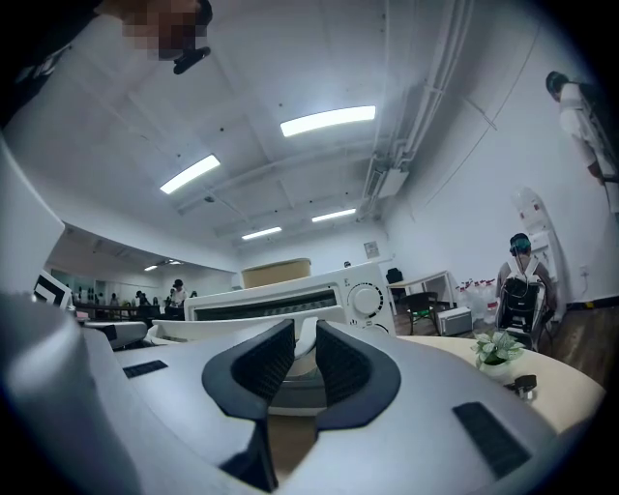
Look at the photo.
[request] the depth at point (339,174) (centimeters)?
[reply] 311.2 centimeters
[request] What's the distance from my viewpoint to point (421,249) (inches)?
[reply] 113.6 inches
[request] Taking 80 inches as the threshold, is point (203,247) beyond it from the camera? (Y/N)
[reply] Y
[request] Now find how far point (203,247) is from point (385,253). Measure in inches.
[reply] 217.5 inches
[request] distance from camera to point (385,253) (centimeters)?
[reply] 436.0 centimeters
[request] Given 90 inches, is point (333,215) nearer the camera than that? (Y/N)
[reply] N
